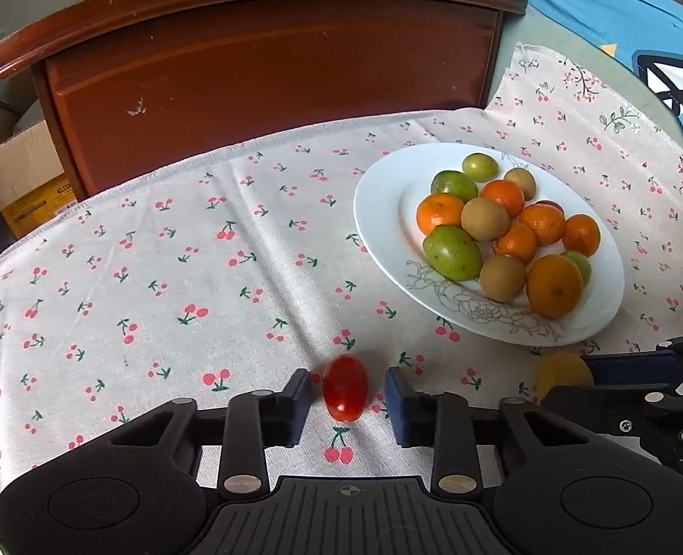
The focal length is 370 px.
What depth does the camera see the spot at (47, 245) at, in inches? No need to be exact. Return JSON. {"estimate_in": 9}
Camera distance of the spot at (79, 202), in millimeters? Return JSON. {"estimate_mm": 241}
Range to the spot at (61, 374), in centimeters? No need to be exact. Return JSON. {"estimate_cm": 16}
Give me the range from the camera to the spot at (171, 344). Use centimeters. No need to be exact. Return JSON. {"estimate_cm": 18}
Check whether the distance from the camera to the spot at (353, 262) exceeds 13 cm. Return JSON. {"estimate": true}
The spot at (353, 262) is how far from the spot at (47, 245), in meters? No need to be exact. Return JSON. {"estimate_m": 0.24}
